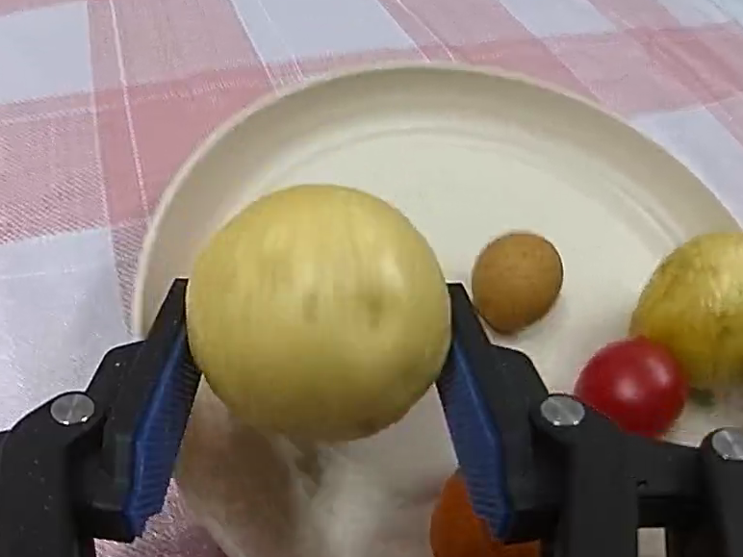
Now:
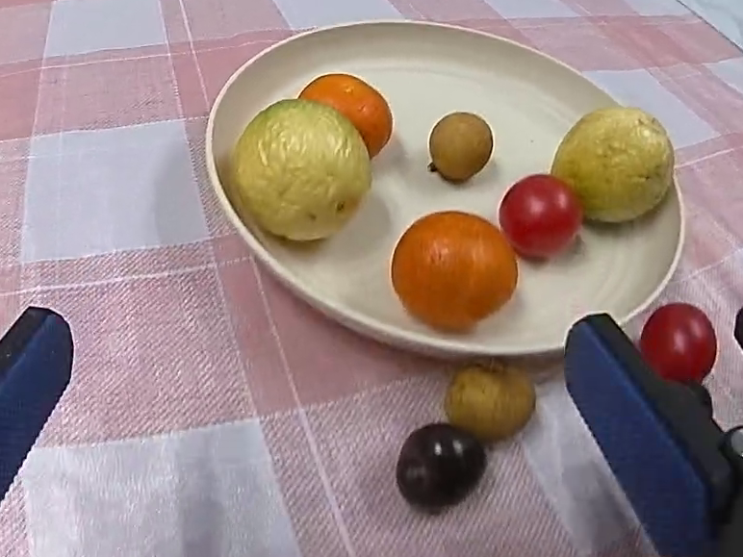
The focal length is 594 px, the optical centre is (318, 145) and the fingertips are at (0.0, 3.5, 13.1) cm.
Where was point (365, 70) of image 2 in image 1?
[372, 139]
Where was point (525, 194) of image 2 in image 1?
[617, 372]
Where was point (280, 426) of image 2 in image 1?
out of view
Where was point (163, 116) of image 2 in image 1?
[82, 222]
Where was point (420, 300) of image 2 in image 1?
out of view
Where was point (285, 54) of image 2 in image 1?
[262, 122]
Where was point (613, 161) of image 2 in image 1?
[739, 321]
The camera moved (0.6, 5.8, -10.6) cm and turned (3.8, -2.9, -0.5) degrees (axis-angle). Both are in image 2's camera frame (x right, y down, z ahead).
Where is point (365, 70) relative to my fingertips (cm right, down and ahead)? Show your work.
Match in image 1: (372, 139)
Lens distortion: small
With the camera's turn undone = (372, 139) rotated by (-3.8, 2.9, 0.5) degrees = (402, 179)
Parallax in y = 179 - 70 = 109 px
Pixels from centre = 179 - 145 = 34 px
Depth = (focal length × move down - pixels from centre × move ahead) / parallax = (594 × 5.8 - 34 × (-10.6)) / 109 = (3445.2 - (-360.4)) / 109 = 3805.6 / 109 = 34.9 cm
Right of the camera = (x - centre x) × depth / focal length = (365 - 318) × 34.9 / 594 = 2.8 cm
Down from the camera = (y - centre y) × depth / focal length = (70 - 145) × 34.9 / 594 = -4.4 cm
Offset = (right, down, depth) - fingertips = (2.8, -4.4, 34.9) - (0.0, 3.5, 13.1) = (2.8, -7.9, 21.8) cm
Between the fingers? no
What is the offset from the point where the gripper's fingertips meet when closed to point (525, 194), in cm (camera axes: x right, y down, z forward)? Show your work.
Match in image 1: (617, 372)
Lens distortion: too large to triangulate
Estimated depth ≈ 24.7 cm
Right of the camera ≈ 9.0 cm
Down from the camera ≈ 2.2 cm
Offset = (right, down, depth) - fingertips = (9.0, 2.2, 24.7) - (0.0, 3.5, 13.1) = (9.0, -1.3, 11.6) cm
Between the fingers? no
